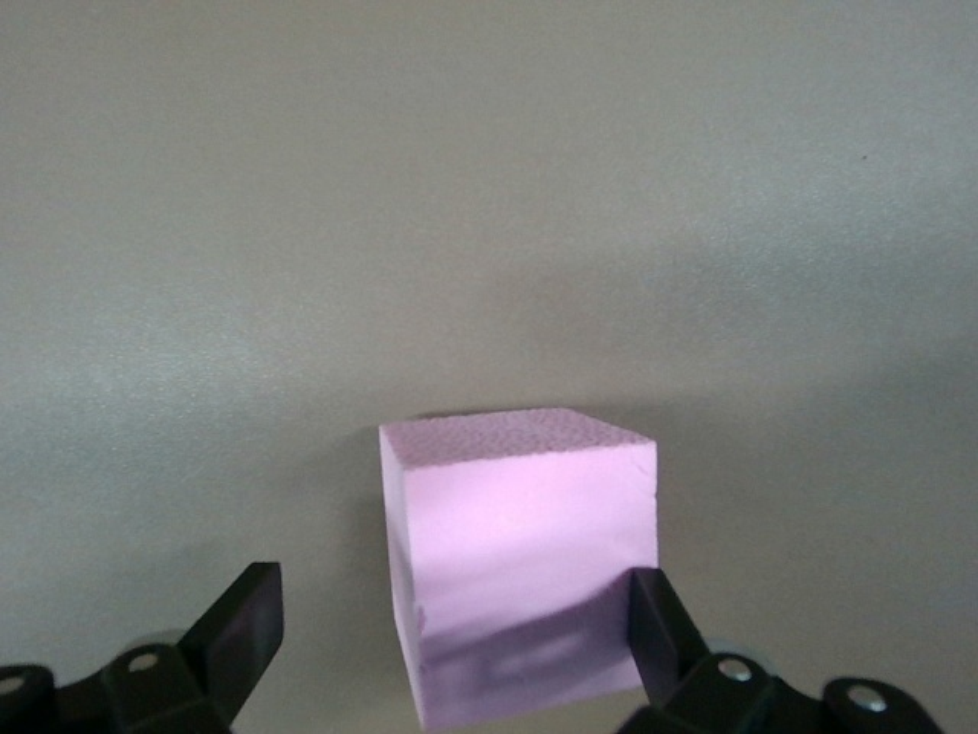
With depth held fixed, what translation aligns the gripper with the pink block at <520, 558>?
1.6 cm right / 2.2 cm up
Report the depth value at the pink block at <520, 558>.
13.6 cm
